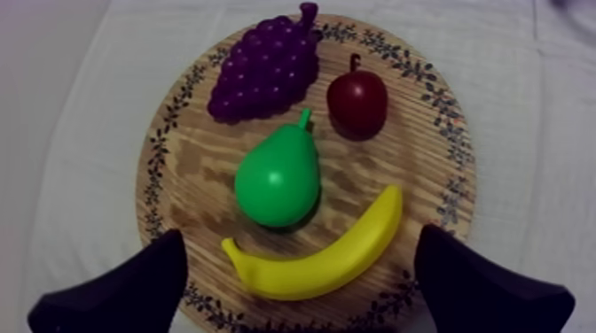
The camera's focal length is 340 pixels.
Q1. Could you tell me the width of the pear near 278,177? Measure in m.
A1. 0.064m

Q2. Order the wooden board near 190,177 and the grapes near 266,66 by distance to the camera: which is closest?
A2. The grapes

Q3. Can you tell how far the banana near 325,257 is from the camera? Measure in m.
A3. 0.249m

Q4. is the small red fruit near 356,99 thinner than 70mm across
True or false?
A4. True

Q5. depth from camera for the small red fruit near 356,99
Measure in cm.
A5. 25.9cm

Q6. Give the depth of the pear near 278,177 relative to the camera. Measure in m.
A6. 0.248m

